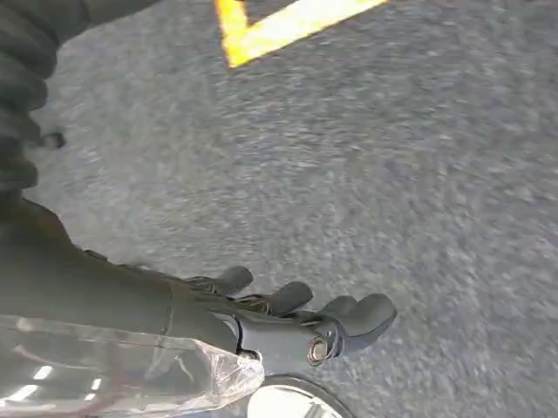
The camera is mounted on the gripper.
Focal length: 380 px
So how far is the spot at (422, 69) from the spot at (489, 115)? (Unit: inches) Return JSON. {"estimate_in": 5.3}
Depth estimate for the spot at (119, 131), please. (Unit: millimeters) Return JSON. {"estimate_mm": 1102}
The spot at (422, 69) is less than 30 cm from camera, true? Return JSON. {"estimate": false}
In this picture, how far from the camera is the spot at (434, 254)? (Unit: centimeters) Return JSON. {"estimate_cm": 71.0}
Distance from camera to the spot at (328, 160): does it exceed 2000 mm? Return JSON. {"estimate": false}
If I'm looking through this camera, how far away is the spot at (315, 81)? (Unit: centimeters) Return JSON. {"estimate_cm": 74.8}
